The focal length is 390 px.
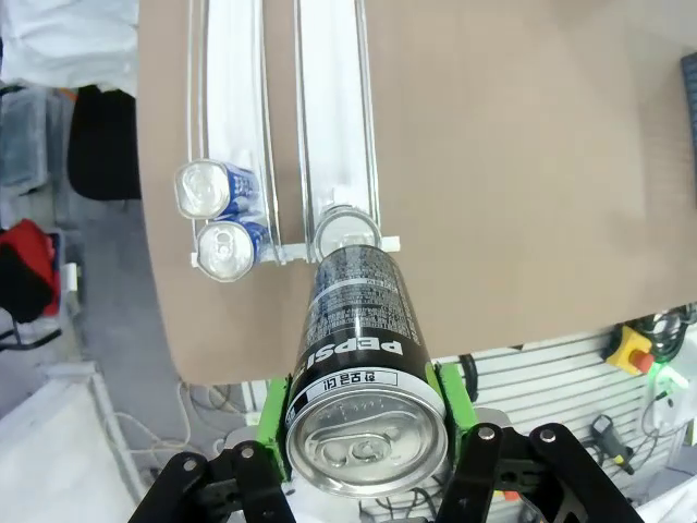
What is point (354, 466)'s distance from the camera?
0.397 ft

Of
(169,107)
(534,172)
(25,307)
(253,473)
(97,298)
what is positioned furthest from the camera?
(97,298)

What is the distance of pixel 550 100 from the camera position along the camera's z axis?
0.439 metres

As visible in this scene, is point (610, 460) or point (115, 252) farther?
point (115, 252)

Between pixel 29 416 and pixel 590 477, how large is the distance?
1734 millimetres

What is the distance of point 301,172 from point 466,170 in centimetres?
19.8

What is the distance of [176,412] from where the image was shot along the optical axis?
4.744ft

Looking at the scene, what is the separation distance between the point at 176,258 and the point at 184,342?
4.29 inches

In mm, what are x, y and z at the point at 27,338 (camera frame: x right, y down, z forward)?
(-1393, 242, 1246)

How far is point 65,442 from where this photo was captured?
115.2 centimetres

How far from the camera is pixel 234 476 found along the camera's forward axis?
0.093 meters

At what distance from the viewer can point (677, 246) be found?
496 mm

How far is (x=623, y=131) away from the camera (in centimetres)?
45.3

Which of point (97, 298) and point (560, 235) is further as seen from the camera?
point (97, 298)

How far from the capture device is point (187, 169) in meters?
0.300

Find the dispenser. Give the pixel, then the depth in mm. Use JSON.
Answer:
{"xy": [337, 99], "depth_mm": 420}

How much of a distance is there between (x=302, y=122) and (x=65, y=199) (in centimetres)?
137.5

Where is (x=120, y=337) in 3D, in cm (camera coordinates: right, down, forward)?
(-94.1, 22.3, 137.0)
